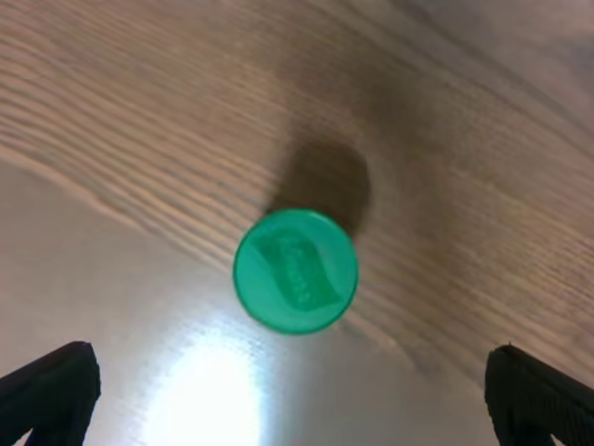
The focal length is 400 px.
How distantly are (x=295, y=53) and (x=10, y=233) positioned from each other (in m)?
0.248

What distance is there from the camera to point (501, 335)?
29.5 cm

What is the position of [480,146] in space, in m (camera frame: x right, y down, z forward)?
(0.133, -0.055, 0.293)

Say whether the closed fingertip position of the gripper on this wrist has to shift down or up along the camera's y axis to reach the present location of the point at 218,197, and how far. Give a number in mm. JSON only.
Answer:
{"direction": "up", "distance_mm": 52}

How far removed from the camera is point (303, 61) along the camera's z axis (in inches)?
11.48

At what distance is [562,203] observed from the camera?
0.294m

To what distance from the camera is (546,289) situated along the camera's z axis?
29.5 centimetres

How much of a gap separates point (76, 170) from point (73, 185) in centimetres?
1.1

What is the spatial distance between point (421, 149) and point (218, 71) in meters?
0.158

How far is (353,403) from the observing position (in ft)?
0.967

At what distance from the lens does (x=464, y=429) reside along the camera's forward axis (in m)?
0.296

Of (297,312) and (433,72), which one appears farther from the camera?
(433,72)

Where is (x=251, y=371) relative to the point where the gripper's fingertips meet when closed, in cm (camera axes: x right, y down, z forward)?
(-3.1, 7.5, 19.9)

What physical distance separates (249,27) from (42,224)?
0.688 feet

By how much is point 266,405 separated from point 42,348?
0.172 m

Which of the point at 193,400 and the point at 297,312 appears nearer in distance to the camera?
the point at 297,312

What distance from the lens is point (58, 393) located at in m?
0.081

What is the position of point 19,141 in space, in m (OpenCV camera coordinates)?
(-0.205, -0.060, 0.290)

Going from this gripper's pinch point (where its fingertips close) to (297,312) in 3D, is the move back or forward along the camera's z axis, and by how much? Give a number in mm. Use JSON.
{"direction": "forward", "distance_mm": 114}

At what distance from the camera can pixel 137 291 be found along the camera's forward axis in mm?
292

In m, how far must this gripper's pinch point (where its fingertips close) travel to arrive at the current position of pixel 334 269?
0.116

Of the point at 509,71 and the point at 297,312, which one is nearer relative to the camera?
the point at 297,312

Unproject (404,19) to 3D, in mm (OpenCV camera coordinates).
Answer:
(78, -148, 292)

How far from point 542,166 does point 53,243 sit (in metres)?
0.363

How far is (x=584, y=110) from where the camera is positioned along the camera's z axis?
29.4 cm
